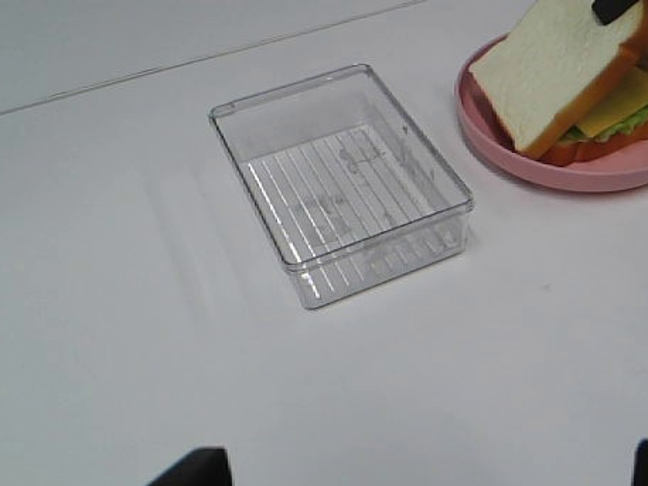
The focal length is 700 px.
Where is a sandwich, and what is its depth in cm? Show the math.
Location: (570, 85)
Endpoints: (490, 102), (645, 55)
Span in pixels = √((645 - 490)² + (102 - 55)²) = 162 px
Real span ≈ 11.7 cm
Distance from the camera = focal length × real span / span in pixels = 700 × 11.7 / 162 = 50.6 cm
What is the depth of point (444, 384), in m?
0.424
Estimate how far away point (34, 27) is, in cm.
71.9
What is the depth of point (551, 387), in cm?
42.1
